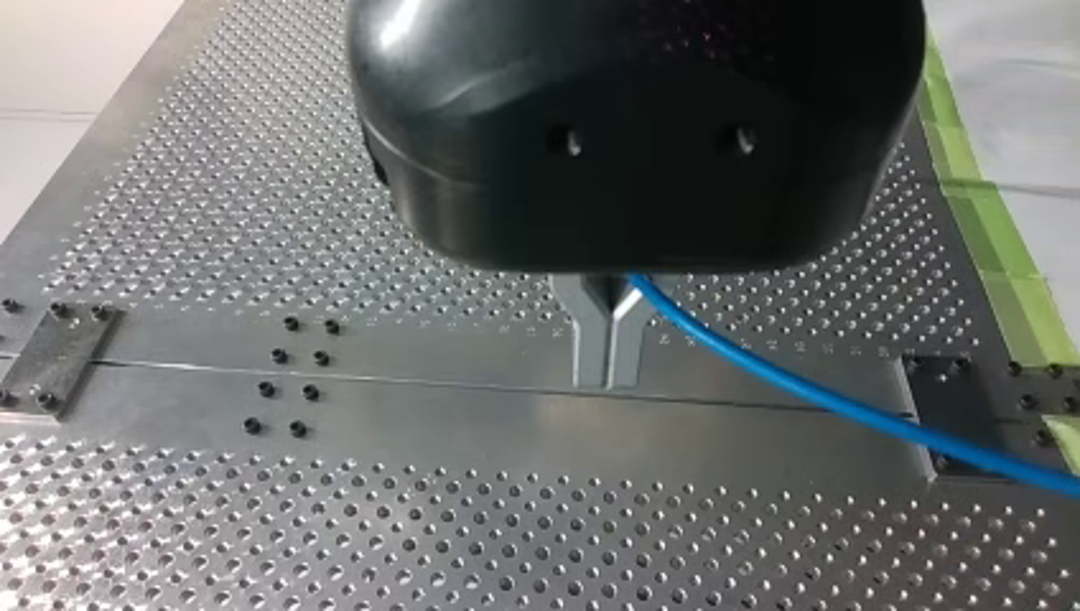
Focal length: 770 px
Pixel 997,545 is 0.0 cm above the table.
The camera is 43.9 cm above the table.
